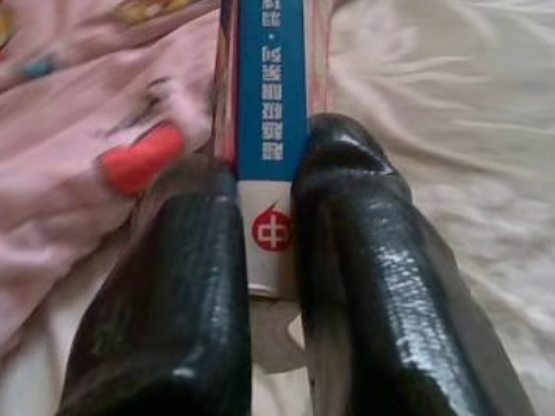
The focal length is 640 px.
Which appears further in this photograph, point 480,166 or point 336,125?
point 480,166

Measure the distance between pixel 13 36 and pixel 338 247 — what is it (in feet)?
1.886

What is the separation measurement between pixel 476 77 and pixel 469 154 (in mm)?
81

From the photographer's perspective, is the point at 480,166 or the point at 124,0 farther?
the point at 124,0

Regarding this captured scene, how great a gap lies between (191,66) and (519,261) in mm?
272

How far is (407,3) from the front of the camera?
57.1 centimetres

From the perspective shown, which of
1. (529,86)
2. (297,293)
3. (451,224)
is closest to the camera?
(297,293)

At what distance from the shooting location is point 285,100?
0.305 ft

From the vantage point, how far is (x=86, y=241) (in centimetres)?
41.2

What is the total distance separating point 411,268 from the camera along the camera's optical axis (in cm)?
6.4

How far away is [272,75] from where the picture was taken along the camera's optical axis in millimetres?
94

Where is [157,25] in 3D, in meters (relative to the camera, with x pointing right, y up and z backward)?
(-0.102, 0.151, -0.509)

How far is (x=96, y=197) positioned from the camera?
1.330 feet

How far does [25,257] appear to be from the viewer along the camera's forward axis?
380 mm

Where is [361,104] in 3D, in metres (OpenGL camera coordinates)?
(0.066, 0.084, -0.504)

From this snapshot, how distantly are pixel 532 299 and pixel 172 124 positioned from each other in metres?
0.264

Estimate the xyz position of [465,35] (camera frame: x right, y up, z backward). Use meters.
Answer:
(0.160, 0.149, -0.542)

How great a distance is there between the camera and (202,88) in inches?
18.24

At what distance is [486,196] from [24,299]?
316 mm

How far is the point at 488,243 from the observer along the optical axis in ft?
1.395

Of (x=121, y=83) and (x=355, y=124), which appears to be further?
(x=121, y=83)

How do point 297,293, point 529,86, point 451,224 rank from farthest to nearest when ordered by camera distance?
point 529,86 > point 451,224 > point 297,293

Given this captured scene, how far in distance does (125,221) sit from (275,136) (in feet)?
1.216
